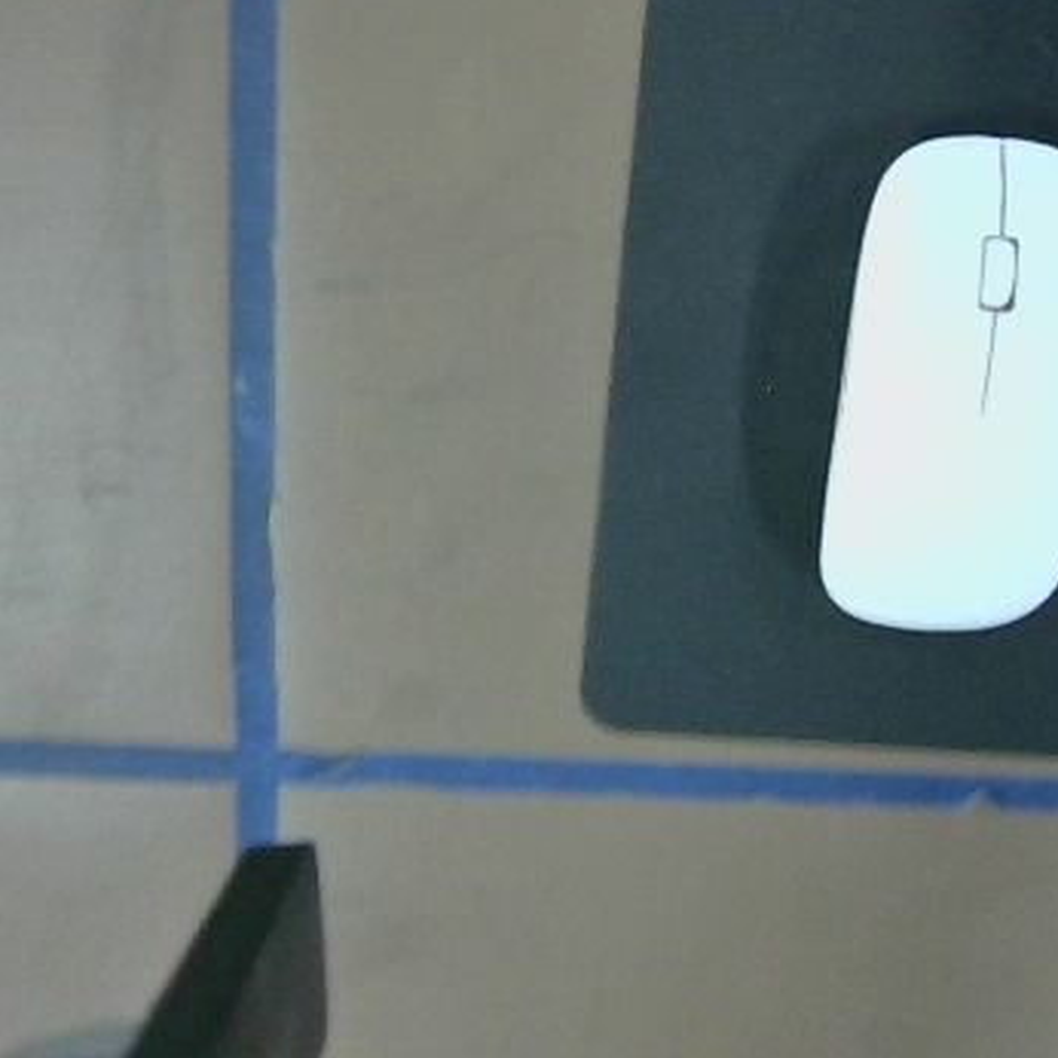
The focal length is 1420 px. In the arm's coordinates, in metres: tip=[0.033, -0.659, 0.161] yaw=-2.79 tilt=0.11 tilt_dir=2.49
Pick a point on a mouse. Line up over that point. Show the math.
Mouse: at (983, 344)
Spot straight below the gripper: (652, 470)
Error right in the image ≈ 0.068 m
Error up in the image ≈ 0.031 m
Image right, in the arm's axes = (cos(yaw), sin(yaw)) = (cos(-2.79), sin(-2.79)) = (-0.939, -0.344)
Image up, in the arm's axes = (-sin(yaw), cos(yaw)) = (0.344, -0.939)
Move = error right * image right + error up * image up = 0.068 * (-0.939, -0.344) + 0.031 * (0.344, -0.939) = (-0.053, -0.053) m
Target = tip + move = (0.033, -0.659) + (-0.053, -0.053) = (-0.020, -0.712) m
Length of the move = sqrt((-0.053)^2 + (-0.053)^2) = 0.075 m
Lined up to begin with (within 0.02 m)? 0.075 >= 0.02, so no
